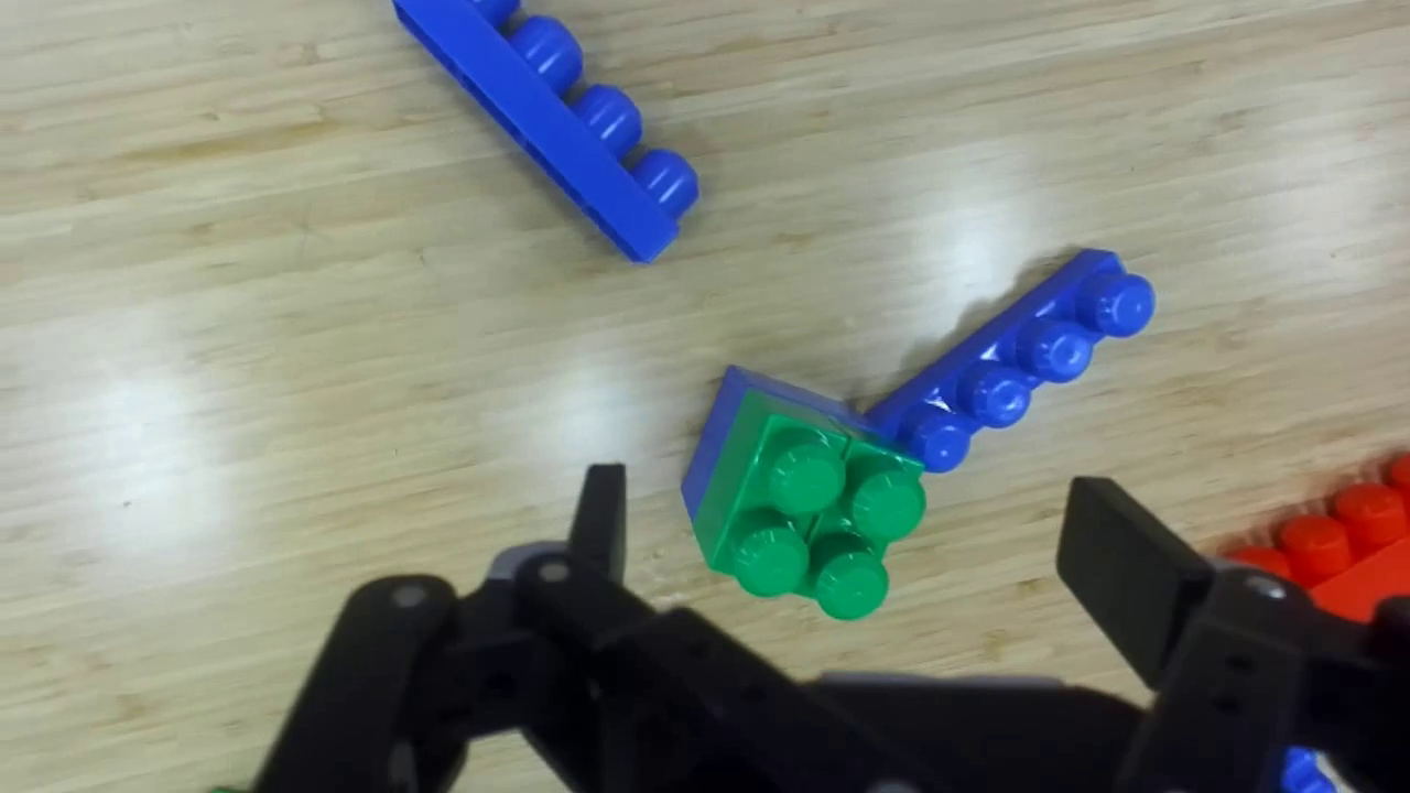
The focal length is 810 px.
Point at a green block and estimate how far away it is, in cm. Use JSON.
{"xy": [815, 497], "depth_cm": 28.2}
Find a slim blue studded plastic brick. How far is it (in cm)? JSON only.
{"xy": [516, 69], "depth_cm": 27.8}
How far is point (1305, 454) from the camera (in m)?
0.424
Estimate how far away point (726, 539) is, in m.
0.297
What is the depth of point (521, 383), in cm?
34.9
